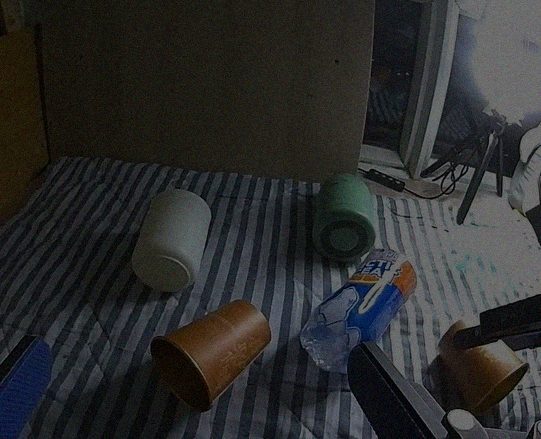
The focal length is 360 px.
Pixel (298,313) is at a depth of 368 millimetres.
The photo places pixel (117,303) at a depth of 349 millimetres.
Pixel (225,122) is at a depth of 540 millimetres.
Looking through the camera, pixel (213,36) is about 486 millimetres away.
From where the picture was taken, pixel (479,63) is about 383 millimetres away.
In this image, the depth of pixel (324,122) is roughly 525 millimetres.
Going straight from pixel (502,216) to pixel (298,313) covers 455 millimetres.
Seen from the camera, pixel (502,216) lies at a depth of 562 millimetres.
